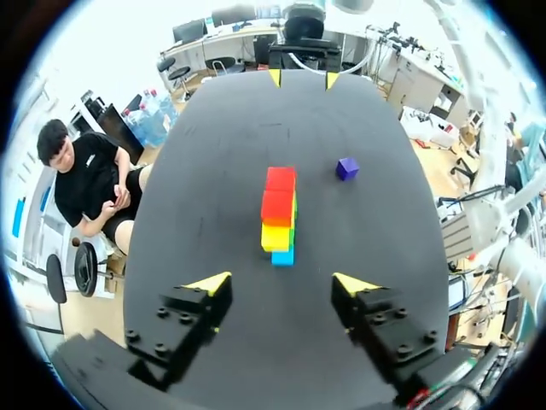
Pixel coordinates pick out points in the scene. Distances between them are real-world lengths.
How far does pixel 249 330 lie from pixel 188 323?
8.65 inches

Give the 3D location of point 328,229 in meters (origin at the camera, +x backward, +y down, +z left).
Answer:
(-0.292, 0.034, -0.080)

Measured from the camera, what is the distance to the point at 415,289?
23.4 centimetres

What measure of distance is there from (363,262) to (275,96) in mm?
487

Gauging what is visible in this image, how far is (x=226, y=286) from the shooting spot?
10.0 cm

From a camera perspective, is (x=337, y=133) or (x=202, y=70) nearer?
(x=337, y=133)

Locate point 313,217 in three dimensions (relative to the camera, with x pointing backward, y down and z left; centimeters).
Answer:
(-30.2, 1.5, -5.5)

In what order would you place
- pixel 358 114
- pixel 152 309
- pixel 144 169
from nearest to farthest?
pixel 152 309 < pixel 358 114 < pixel 144 169

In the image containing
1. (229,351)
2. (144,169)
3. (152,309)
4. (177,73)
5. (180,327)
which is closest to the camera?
(180,327)

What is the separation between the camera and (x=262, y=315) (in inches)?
9.39

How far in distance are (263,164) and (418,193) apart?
1.144ft

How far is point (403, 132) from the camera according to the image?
394mm

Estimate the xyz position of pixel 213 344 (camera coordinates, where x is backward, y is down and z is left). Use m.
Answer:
(-0.215, 0.221, 0.110)

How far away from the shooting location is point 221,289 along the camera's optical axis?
93mm

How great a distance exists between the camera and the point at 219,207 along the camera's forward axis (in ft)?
1.04

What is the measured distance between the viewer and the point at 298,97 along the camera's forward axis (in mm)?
453

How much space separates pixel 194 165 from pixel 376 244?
15.82 inches

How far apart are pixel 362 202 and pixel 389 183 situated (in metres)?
0.09

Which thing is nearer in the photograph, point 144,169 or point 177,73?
point 144,169

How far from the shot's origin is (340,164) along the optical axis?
313 millimetres

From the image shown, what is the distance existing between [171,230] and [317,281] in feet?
0.93

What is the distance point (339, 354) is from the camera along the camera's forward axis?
20.3 centimetres

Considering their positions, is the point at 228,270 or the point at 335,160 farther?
the point at 335,160
